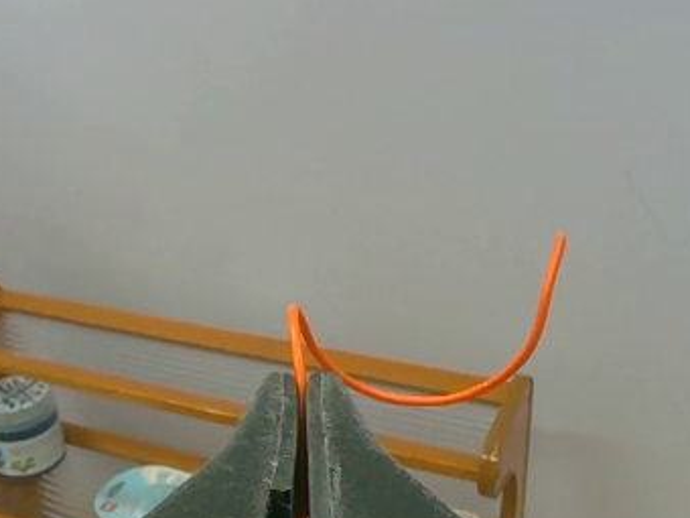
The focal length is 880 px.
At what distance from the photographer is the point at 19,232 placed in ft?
2.715

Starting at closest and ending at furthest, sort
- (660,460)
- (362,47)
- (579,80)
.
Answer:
(579,80)
(362,47)
(660,460)

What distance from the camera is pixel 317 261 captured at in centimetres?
71.2

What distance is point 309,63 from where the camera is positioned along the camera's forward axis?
0.647 m

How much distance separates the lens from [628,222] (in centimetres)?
60.8

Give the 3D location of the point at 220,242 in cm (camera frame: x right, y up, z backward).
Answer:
(-10.6, 1.3, -74.1)

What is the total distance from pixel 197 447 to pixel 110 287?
16.8 centimetres

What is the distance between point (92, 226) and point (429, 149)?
1.073 feet

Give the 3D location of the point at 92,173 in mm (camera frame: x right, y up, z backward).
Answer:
(-220, 74, -763)

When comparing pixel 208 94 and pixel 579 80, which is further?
pixel 208 94

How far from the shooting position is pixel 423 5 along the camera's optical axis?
60.1cm

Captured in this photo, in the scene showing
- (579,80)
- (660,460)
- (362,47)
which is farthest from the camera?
(660,460)

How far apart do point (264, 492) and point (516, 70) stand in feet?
1.769

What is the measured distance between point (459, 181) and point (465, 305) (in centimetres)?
9.9

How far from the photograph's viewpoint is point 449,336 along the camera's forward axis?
0.695m

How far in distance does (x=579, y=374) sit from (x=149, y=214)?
0.378 meters

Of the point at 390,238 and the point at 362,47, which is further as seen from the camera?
the point at 390,238

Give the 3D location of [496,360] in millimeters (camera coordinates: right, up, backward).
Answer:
(117, -79, -688)

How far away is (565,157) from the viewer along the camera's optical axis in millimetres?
607

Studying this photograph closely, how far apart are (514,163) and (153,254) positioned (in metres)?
0.331

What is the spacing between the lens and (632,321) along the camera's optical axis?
63.6cm

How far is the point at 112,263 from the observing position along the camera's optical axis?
2.609ft
